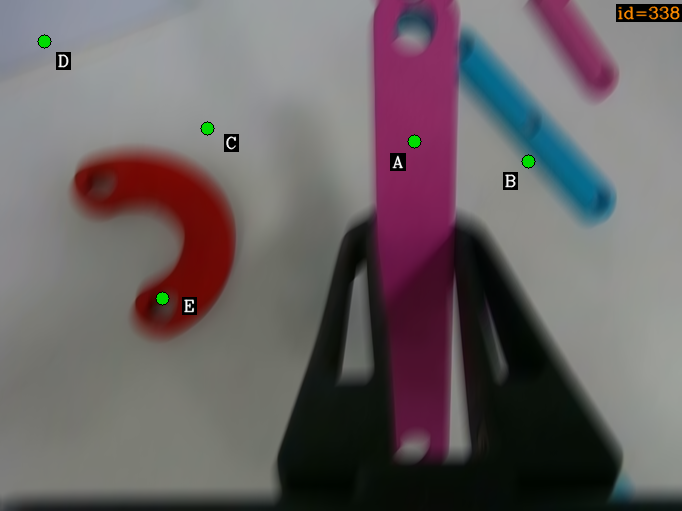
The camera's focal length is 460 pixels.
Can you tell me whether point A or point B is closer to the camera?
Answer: point A
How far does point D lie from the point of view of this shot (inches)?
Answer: 7.3
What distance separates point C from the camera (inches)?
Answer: 7.6
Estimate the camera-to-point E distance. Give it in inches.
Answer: 6.7
